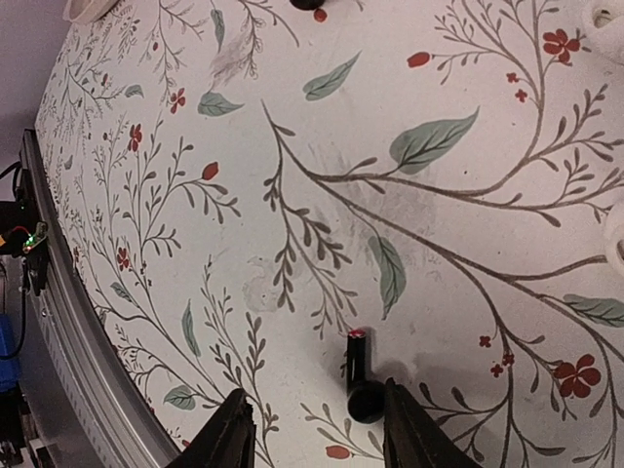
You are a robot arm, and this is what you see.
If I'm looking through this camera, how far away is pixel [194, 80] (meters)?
Estimated at 0.156 meters.
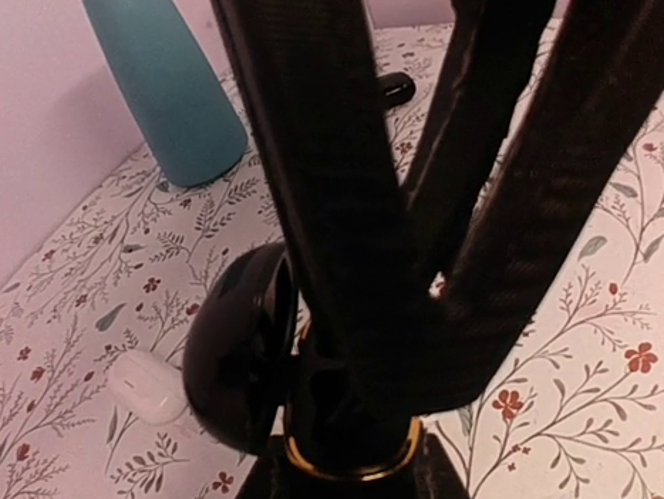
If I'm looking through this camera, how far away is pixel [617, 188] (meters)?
Estimated at 0.294 meters.
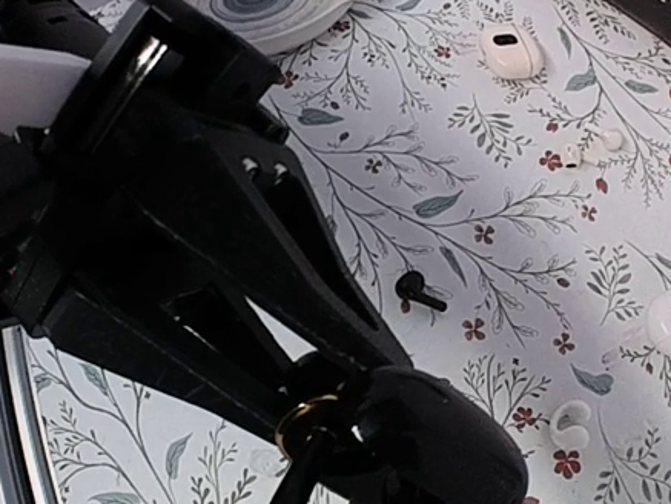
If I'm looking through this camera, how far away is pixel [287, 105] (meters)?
Estimated at 0.381 meters.
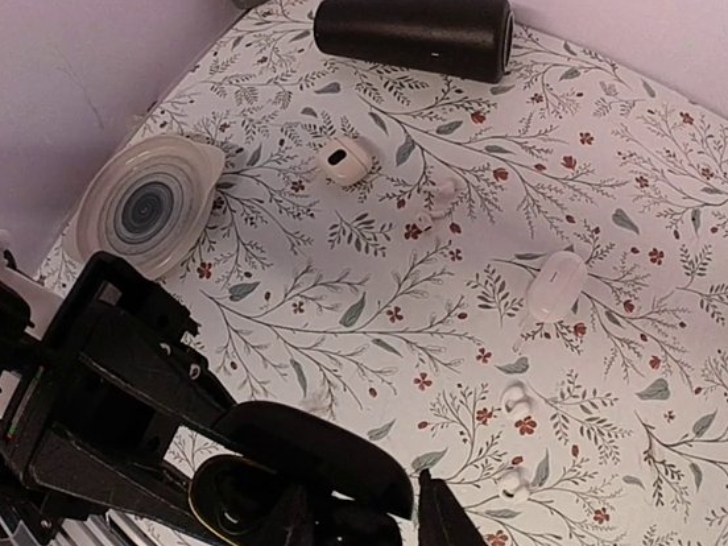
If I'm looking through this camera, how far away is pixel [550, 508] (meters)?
Estimated at 0.305 meters.
